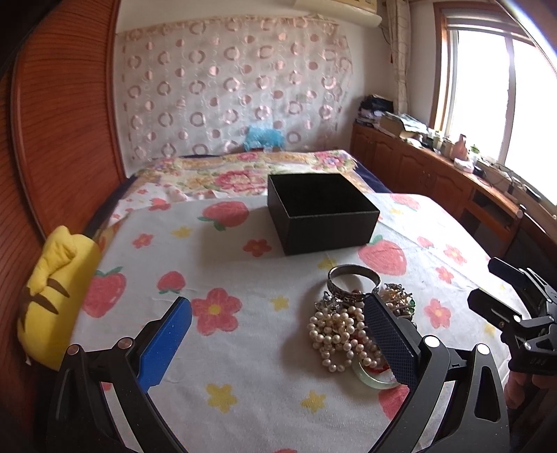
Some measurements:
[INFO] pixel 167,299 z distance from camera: 204 mm
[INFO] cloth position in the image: 244,279
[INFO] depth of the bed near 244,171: 1195 mm
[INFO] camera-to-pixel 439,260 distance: 267 mm
